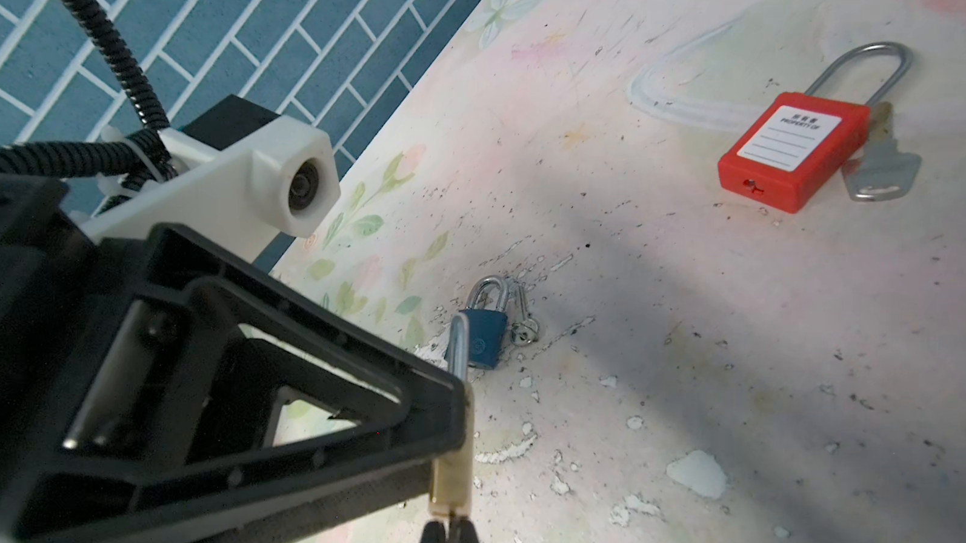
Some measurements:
If you traced a finger across the picture starting from its right side, would it hit the red padlock near (807, 133) after the blue padlock near (488, 319)? Format: JSON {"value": "no"}
Using top-left origin pixel coordinates, which of the blue padlock near (488, 319) or the red padlock near (807, 133) has the maximum vertical coordinate? Format: JSON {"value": "the blue padlock"}
From the camera's view, does putting your hand on the right side of the blue padlock near (488, 319) and pushing move the blue padlock near (488, 319) toward the red padlock near (807, 133)? Format: JSON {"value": "no"}
